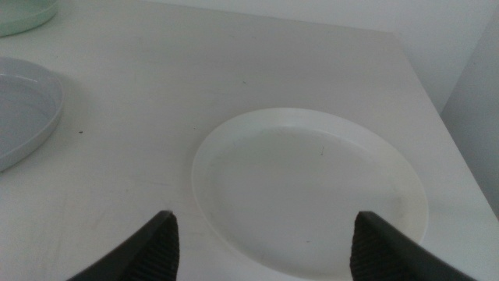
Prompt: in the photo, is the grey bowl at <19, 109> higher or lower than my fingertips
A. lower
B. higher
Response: B

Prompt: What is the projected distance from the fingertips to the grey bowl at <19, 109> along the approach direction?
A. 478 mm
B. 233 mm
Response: B

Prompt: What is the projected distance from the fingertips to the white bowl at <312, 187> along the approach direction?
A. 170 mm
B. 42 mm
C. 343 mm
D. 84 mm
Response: A

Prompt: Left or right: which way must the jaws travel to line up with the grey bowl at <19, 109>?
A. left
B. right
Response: A

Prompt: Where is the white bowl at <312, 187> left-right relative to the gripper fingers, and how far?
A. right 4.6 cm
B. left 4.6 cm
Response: A

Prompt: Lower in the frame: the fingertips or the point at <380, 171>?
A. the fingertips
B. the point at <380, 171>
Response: A

